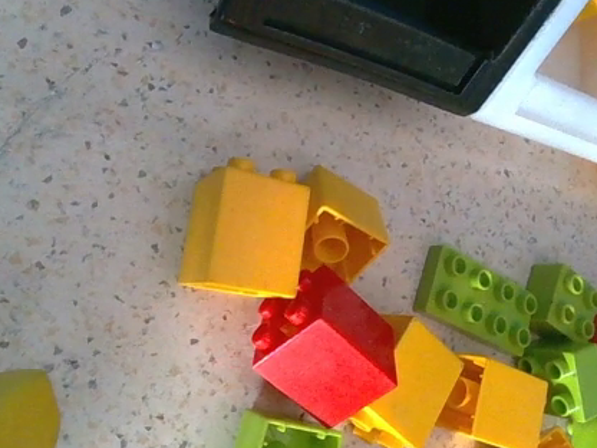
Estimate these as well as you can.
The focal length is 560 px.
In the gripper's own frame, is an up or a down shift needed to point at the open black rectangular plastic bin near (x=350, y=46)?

Up.

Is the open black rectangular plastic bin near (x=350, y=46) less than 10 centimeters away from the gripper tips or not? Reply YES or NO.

NO.

